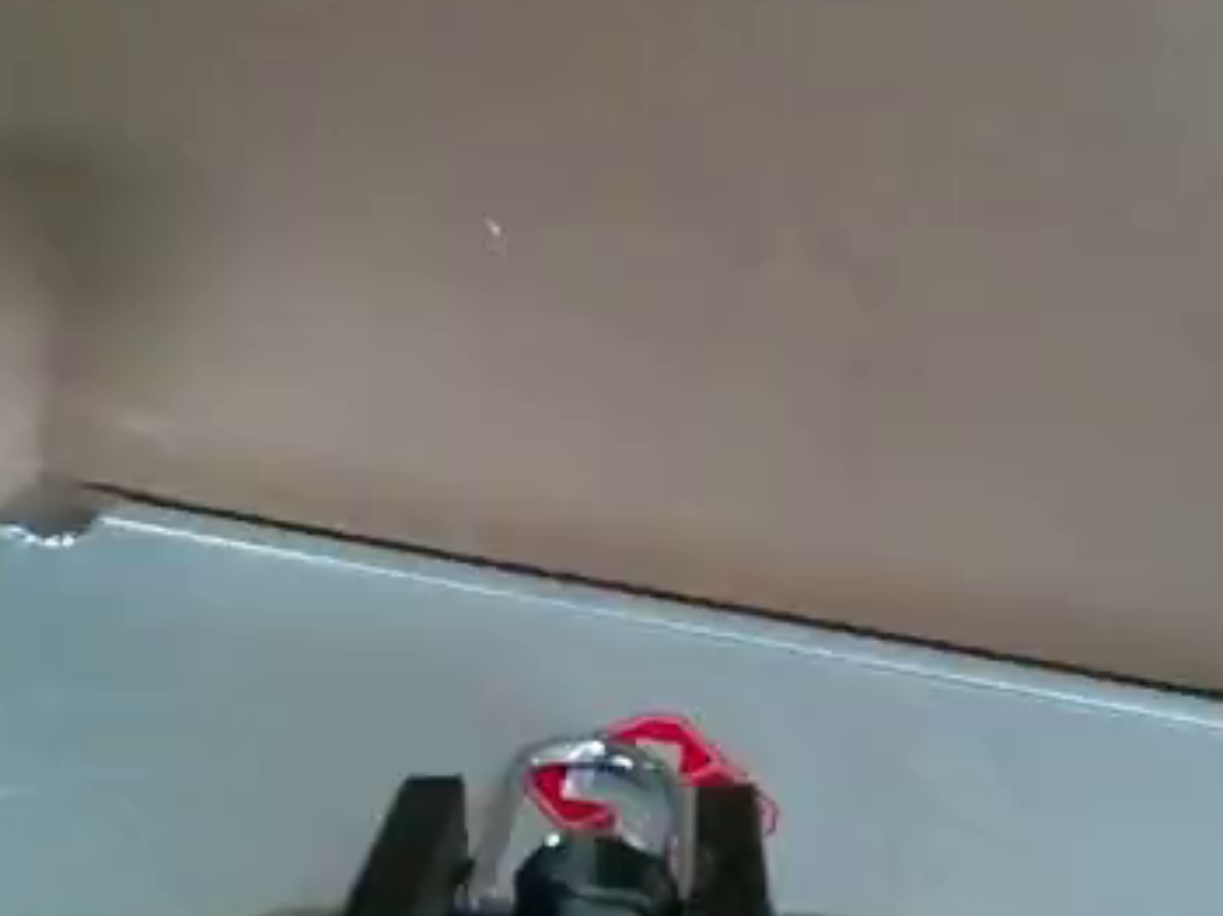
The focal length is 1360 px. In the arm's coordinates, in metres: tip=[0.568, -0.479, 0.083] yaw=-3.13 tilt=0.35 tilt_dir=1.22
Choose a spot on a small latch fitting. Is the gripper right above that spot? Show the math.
Small latch fitting: pixel (592, 886)
Going straight down, the gripper lands at: (584, 854)
Offset right in the image ≈ 0.004 m
Offset up in the image ≈ 0.015 m (measured parallel to the ground, though from here the point appears below the landing spot)
Image right, in the arm's axes = (cos(yaw), sin(yaw)) = (cos(-3.13), sin(-3.13)) = (-1.000, -0.012)
Image up, in the arm's axes = (-sin(yaw), cos(yaw)) = (0.012, -1.000)
Move = offset right × image right + offset up × image up = 0.004 × (-1.000, -0.012) + 0.015 × (0.012, -1.000) = (-0.004, -0.015) m
Goal = tip + move = (0.568, -0.479) + (-0.004, -0.015) = (0.564, -0.494) m
Length of the move = √((-0.004)² + (-0.015)²) = 0.016 m
Lined up (within 0.02 m)? 0.016 < 0.02, so yes
